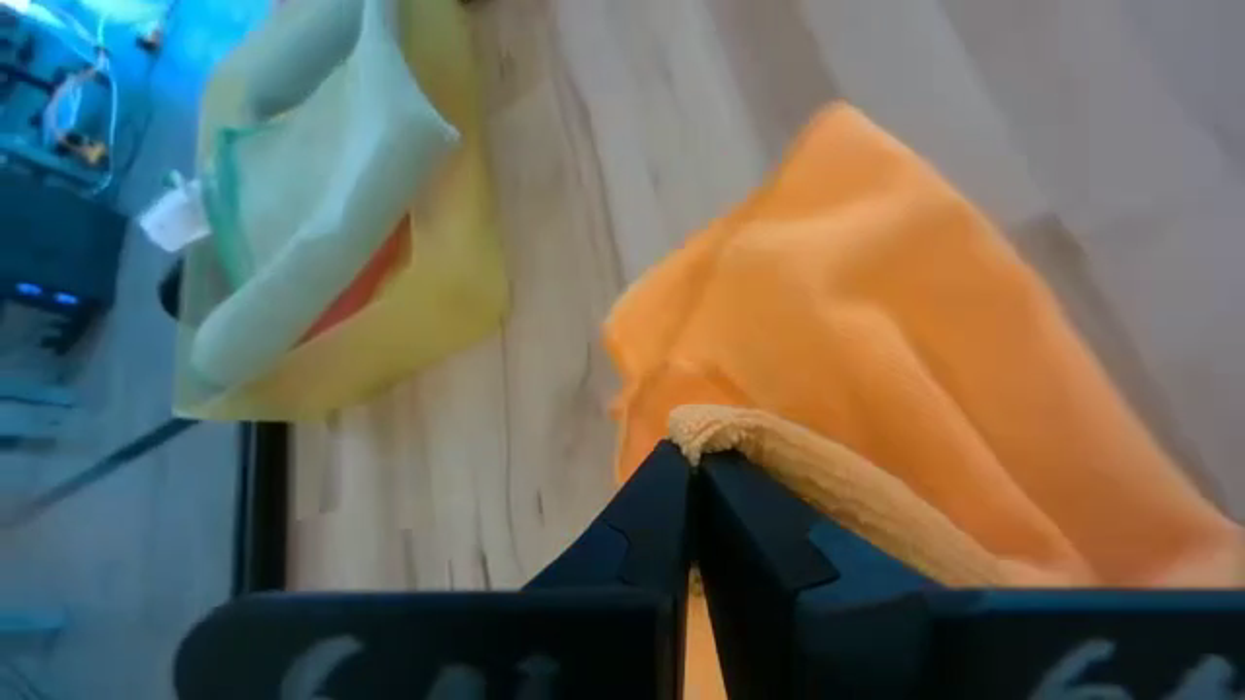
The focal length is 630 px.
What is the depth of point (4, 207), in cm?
253.3
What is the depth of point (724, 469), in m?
0.091
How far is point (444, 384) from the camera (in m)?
0.327
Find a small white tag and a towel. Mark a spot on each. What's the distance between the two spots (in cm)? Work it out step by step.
Small white tag: pixel (176, 220), depth ~ 36.5 cm
Towel: pixel (845, 312), depth ~ 20.1 cm
Offset in the image plane ~ 34.0 cm
Depth offset = 36.5 - 20.1 = 16.4 cm
Distance = sqrt(offset in the image plane**2 + depth offset**2) = sqrt(34.0**2 + 16.4**2) = 37.7 cm
